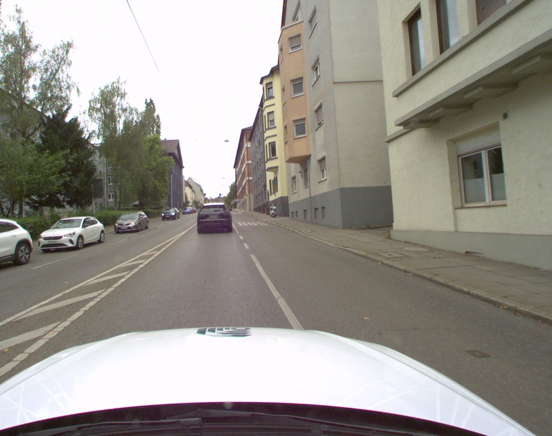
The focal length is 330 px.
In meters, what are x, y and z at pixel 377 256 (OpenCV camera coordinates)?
(2.64, 1.02, 9.60)

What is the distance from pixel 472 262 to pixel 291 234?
9.79 metres

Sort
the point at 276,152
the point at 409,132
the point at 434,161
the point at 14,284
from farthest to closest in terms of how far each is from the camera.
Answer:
the point at 276,152 > the point at 409,132 > the point at 434,161 > the point at 14,284

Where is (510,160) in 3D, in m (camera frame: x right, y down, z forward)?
(4.92, -1.26, 8.03)

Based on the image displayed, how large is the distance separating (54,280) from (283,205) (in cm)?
2815

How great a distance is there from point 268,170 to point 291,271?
29.4 m

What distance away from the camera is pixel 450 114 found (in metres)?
9.25

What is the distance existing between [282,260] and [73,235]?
9.64m

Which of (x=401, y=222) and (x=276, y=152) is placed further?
(x=276, y=152)

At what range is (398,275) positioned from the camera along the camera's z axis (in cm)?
767

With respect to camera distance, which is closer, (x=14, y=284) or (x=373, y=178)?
(x=14, y=284)

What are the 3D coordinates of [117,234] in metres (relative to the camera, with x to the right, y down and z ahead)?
(-11.22, 1.13, 21.50)

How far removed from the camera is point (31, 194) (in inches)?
736

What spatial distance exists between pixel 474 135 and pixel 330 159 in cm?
985

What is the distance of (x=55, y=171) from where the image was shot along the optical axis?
1907 centimetres

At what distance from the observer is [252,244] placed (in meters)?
12.9

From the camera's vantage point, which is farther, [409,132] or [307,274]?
[409,132]

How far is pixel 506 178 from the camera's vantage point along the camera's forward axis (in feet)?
26.7

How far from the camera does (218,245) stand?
41.1 ft

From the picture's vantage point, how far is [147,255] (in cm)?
1042

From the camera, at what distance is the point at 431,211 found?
1076cm

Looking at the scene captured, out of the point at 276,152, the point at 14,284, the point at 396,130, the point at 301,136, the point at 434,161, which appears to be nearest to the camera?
the point at 14,284

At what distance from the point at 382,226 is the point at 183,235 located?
1018 cm
